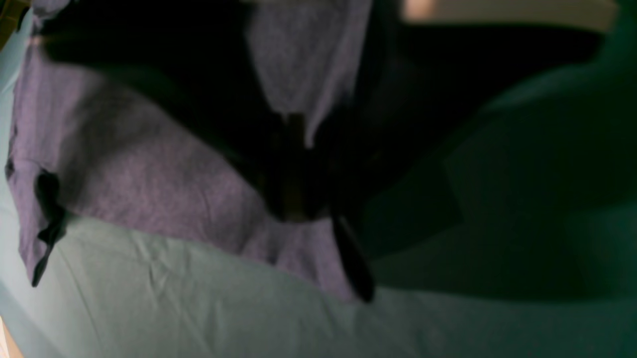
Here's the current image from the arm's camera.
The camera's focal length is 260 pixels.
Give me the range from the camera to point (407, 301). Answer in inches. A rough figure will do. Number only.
5
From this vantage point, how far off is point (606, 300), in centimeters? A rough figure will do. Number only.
9
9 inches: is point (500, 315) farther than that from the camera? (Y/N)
N.
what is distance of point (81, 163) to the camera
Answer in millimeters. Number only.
296
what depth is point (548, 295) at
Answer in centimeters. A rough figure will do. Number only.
10
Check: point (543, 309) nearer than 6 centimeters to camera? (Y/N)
N.
